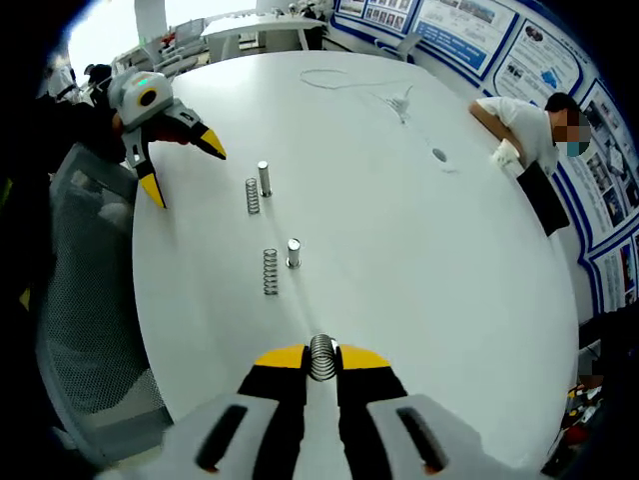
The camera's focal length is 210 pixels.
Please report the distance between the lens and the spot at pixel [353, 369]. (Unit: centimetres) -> 7.8cm.
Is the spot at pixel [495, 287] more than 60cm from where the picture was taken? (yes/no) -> No.
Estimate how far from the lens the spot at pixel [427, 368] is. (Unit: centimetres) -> 21.7cm.
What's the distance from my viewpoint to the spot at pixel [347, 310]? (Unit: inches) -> 9.2in.
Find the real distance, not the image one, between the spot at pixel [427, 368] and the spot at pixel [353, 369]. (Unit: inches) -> 8.5in.
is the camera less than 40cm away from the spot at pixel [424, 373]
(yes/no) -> Yes.
